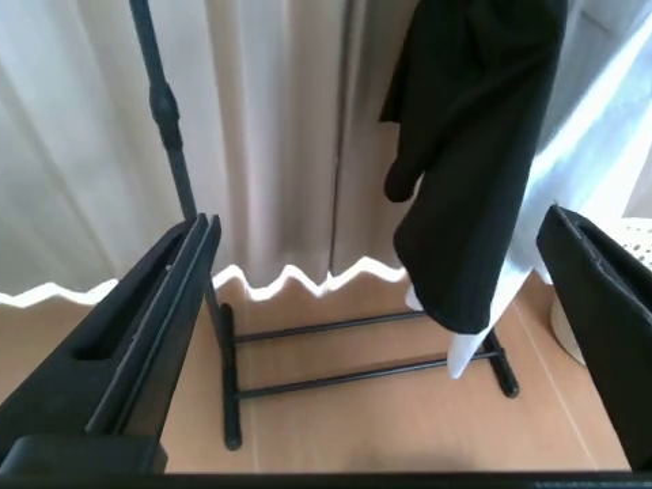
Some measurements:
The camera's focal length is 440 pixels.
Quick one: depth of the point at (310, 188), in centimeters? Roughly 108.0 centimeters.
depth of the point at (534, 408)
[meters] The camera is 1.179 meters from the point at (534, 408).
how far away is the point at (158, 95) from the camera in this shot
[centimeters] Depth: 57.2 centimeters.
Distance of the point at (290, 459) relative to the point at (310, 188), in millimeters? Close to 677 millimeters.
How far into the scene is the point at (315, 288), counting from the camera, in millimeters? Close to 1422 millimeters.
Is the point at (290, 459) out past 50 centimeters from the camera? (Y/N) Y
